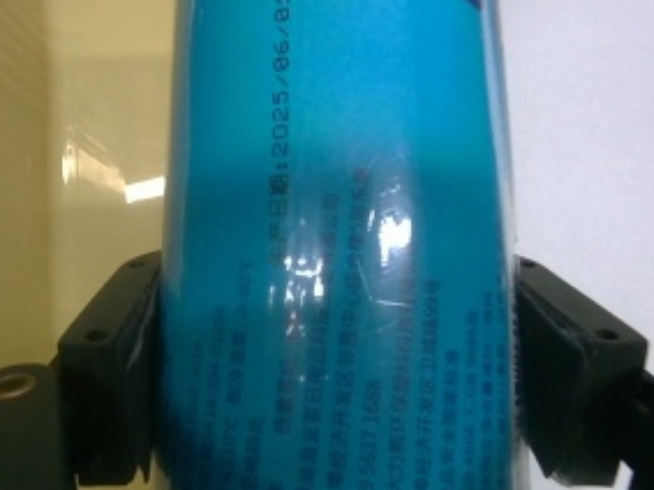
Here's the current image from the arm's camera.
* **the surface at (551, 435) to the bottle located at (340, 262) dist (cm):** 4.4
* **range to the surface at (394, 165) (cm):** 6.7
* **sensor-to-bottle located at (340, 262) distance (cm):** 6.5
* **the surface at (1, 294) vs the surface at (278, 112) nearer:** surface at (278, 112)
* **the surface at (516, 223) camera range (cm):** 30.7
